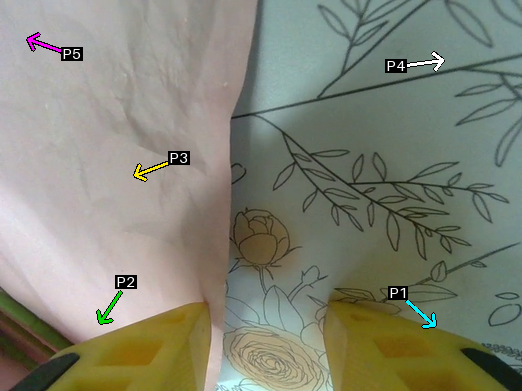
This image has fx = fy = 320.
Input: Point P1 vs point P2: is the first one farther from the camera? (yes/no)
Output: no
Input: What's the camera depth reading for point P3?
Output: 8.5 centimetres
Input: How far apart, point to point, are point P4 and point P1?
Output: 6.4 centimetres
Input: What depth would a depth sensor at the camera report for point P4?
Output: 5.1 centimetres
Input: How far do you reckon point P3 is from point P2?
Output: 9.3 centimetres
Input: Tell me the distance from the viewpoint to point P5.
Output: 7.5 centimetres
